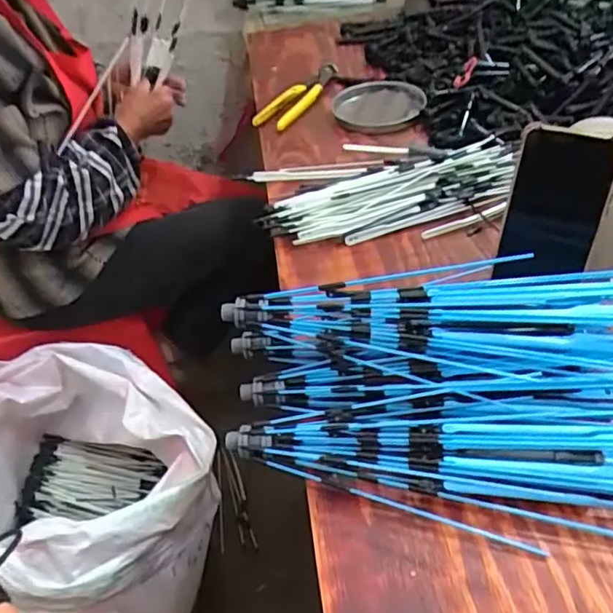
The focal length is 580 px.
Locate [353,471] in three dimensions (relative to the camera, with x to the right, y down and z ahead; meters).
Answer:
(0.034, 0.118, 0.419)

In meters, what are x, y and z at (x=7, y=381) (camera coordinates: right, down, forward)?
(-0.455, 0.113, 0.877)

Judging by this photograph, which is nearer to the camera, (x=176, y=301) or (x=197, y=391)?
(x=176, y=301)

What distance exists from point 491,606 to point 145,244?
0.721 m

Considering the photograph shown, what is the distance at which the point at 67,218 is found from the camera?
2.493 ft

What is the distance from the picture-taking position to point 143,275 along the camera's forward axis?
939 mm

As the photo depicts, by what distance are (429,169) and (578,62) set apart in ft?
0.934

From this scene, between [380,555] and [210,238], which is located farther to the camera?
[210,238]

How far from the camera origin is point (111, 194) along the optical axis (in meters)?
0.805

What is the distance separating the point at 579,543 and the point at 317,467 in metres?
0.179

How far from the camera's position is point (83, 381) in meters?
0.889

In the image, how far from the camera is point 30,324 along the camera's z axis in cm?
95.7

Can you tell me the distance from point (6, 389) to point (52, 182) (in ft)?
1.096

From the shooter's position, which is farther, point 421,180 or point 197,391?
point 197,391

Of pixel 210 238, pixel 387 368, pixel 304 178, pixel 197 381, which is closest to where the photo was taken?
pixel 387 368

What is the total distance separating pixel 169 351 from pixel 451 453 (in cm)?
79.1

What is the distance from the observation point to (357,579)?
387mm

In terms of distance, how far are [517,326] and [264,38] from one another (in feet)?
2.743

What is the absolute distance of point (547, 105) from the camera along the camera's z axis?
74.0 cm

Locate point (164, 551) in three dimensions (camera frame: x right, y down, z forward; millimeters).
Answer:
(-189, 324, 771)

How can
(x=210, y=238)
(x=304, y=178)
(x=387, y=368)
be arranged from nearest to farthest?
(x=387, y=368), (x=304, y=178), (x=210, y=238)

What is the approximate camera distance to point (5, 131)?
0.678m

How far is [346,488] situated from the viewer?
1.385ft
